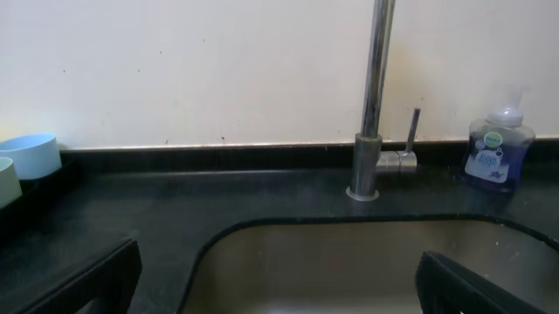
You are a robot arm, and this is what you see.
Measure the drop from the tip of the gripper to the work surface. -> The drop is 6.6 inches.
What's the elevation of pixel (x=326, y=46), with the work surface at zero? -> Its height is 7.9 inches.
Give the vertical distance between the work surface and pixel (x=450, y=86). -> Its height is 5.3 inches.
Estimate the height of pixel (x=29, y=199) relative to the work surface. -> Its height is 1.1 inches.
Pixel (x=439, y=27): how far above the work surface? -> It's 8.8 inches up.
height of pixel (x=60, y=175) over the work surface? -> Its height is 1.1 inches.
